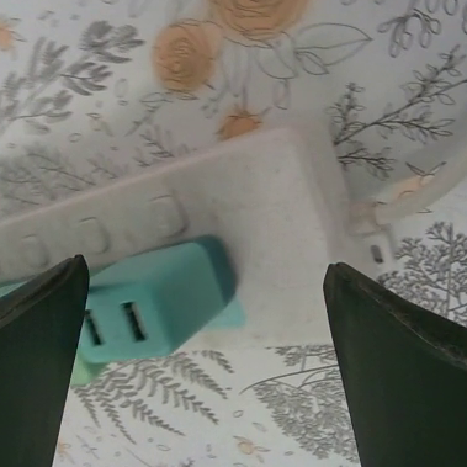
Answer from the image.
Query: Suppose the teal plug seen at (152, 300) moved straight down the image without any sideways drift. Would it end up in the left half of the frame? Return JSON.
Result: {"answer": "yes"}
Query: If the arm was aimed at the outlet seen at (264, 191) but stopped at the teal plug, on which side of its target did it miss, right or left? Return JSON.
Result: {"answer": "left"}
Query: Scrolling through this picture from its lower end, which of the teal plug or the outlet do you come across first? Return JSON.
Result: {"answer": "the teal plug"}
